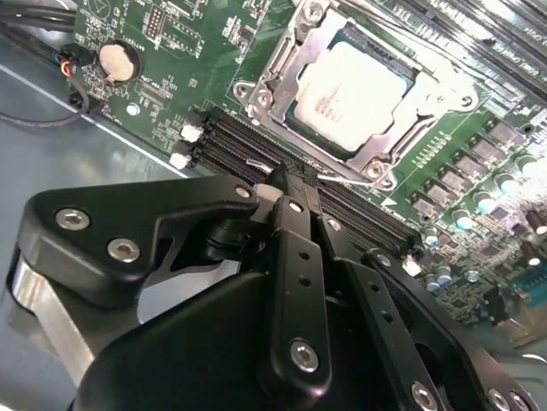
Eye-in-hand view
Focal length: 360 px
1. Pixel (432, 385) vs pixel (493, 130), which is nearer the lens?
pixel (432, 385)
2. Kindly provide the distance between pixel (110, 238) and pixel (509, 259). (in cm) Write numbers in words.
twenty-two centimetres
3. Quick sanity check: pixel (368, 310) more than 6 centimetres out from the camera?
yes
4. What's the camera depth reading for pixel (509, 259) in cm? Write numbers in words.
twenty-one centimetres
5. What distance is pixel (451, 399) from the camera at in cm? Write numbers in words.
eight centimetres
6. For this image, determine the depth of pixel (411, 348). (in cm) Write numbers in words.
eight centimetres
